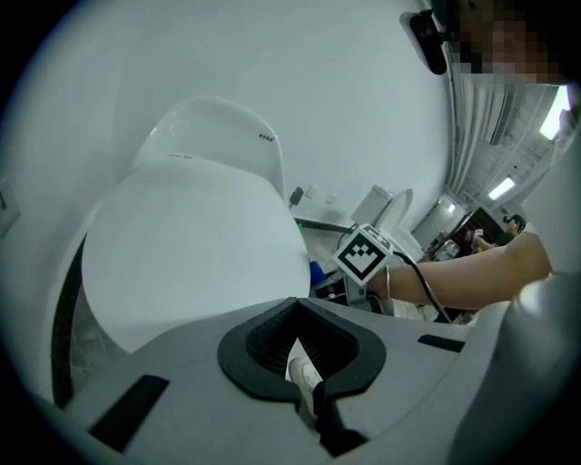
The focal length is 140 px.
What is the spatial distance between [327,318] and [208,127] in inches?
18.76

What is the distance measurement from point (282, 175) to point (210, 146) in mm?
236

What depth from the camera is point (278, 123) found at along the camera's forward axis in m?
0.62

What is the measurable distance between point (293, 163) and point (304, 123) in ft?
0.81

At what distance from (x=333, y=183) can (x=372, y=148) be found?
1.497ft

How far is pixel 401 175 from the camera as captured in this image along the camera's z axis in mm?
1370

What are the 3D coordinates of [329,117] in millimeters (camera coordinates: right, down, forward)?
(216, -689, 673)

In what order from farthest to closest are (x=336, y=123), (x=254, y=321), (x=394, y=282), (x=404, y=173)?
1. (x=404, y=173)
2. (x=336, y=123)
3. (x=394, y=282)
4. (x=254, y=321)

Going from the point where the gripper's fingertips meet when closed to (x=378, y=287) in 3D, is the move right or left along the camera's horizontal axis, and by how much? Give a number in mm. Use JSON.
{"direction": "right", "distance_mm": 132}

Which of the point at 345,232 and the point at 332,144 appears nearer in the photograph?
the point at 332,144

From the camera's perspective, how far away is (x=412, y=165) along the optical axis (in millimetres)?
1318

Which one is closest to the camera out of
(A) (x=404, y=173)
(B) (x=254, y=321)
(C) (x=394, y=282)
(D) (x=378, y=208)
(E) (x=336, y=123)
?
(B) (x=254, y=321)

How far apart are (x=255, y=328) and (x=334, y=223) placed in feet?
4.99

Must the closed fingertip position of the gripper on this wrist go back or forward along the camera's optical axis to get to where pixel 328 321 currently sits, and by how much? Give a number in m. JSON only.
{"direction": "back", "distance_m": 0.039}

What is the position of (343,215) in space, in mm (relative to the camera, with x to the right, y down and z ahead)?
(555, -174, 1454)

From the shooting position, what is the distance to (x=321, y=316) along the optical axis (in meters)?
0.08

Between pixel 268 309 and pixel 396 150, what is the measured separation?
1.64 meters

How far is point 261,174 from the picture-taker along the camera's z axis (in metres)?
0.42

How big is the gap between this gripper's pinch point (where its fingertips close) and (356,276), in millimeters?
116

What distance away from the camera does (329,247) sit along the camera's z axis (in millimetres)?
1330

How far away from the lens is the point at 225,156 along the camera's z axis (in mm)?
354

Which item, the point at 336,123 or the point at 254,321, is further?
the point at 336,123

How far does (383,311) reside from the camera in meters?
0.19

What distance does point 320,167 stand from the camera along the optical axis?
916 millimetres

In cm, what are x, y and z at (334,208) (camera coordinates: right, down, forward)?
(40.8, -22.8, 131.2)

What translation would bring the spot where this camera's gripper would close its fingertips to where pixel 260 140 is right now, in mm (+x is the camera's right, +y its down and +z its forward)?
(-113, -343, 272)

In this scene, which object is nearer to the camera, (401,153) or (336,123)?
(336,123)
